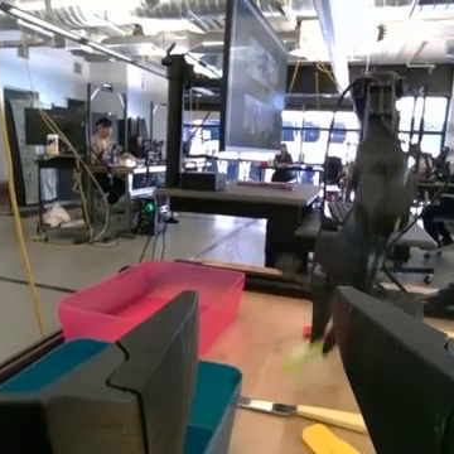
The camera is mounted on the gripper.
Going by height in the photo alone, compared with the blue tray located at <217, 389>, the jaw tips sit higher.
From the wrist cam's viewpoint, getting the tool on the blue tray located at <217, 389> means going down.
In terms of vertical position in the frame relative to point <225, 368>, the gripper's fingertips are further up.
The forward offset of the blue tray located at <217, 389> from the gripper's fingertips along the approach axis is 9 in.
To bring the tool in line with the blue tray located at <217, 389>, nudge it left.
